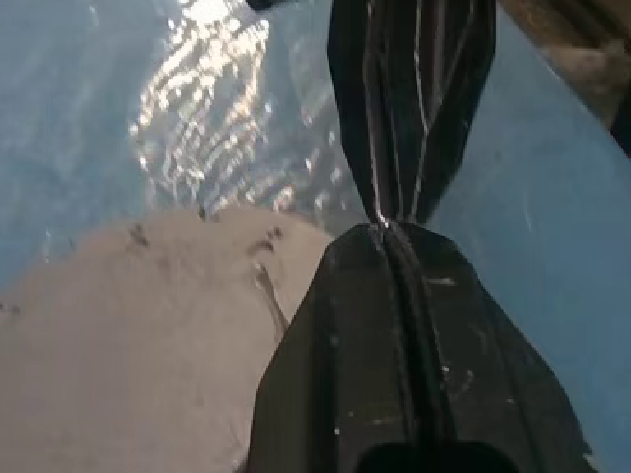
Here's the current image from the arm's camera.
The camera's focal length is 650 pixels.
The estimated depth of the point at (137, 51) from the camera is 11 inches.
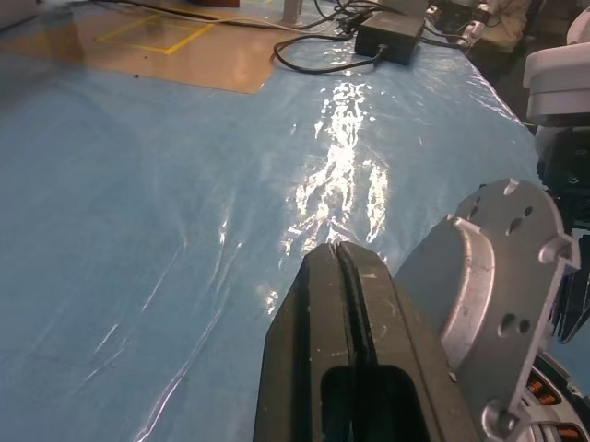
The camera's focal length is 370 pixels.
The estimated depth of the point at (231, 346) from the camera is 7 inches.
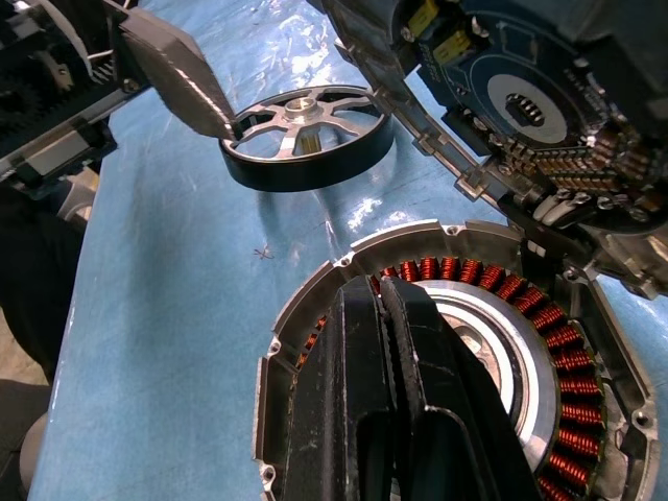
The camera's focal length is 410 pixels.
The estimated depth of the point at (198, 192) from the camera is 10 inches.
